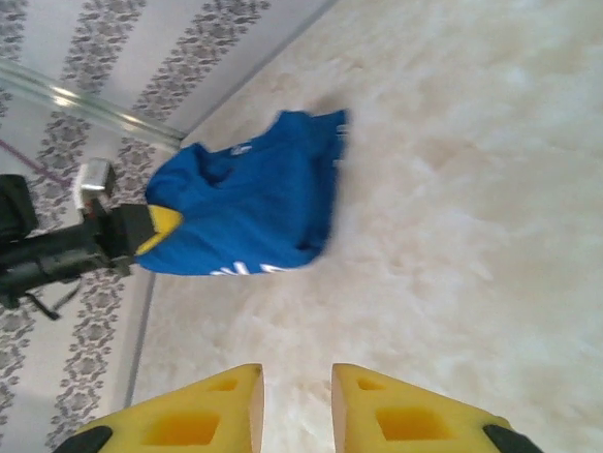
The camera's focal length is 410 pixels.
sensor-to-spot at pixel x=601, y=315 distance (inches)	7.8
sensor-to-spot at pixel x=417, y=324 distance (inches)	11.0
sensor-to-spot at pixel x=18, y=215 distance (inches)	16.3
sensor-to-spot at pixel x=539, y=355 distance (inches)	8.4
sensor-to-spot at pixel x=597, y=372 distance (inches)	7.6
